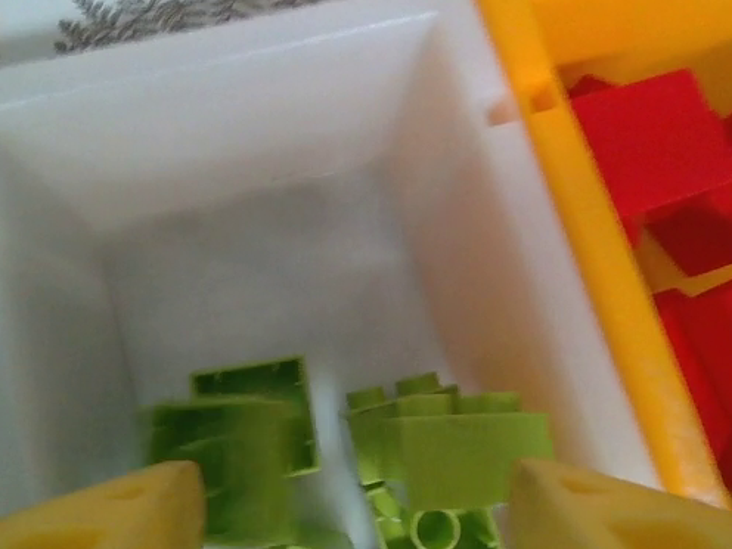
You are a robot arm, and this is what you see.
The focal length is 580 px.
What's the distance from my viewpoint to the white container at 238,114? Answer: The white container at 238,114 sits about 0.139 m away.
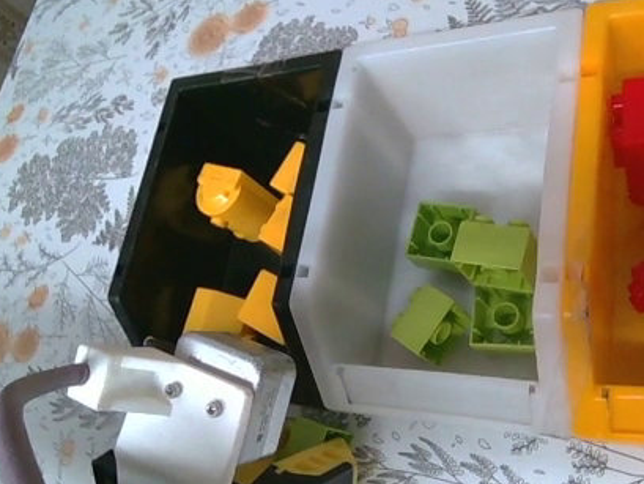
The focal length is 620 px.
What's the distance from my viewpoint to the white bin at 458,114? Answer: The white bin at 458,114 sits about 0.338 m away.
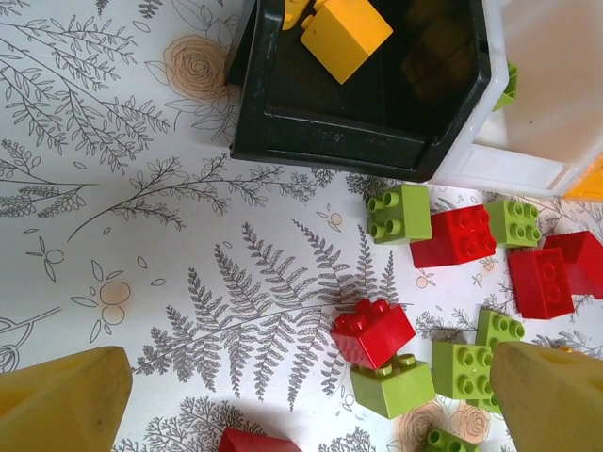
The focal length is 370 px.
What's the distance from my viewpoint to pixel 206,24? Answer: Pixel 206,24 sits about 0.212 m away.
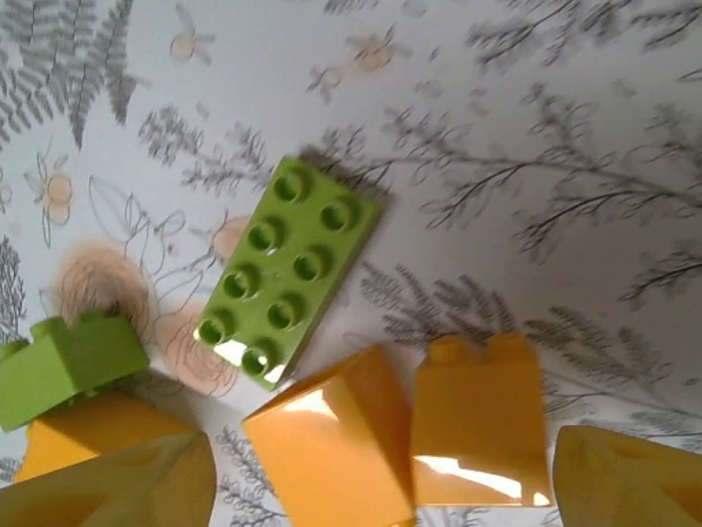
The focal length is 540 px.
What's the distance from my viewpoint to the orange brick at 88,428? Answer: The orange brick at 88,428 sits about 0.163 m away.
